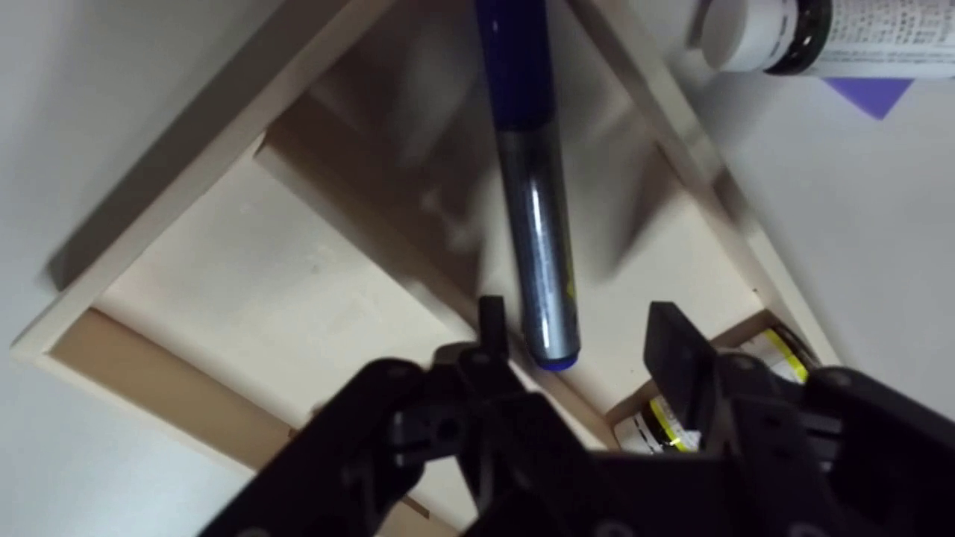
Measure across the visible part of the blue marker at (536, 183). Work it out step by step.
Real size ≈ 1.8 cm
Opposite edges: (503, 187), (564, 180)
Size in pixels = √((564 - 503)² + (187 - 180)²) = 61 px
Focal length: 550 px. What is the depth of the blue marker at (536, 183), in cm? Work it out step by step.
Depth = focal length × real size / size in pixels = 550 × 1.8 / 61 = 16.2 cm
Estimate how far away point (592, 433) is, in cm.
21.8
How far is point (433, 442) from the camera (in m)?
0.119
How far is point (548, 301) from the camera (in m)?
0.177
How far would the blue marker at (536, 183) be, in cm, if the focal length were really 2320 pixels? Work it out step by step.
Depth = focal length × real size / size in pixels = 2320 × 1.8 / 61 = 68.5 cm
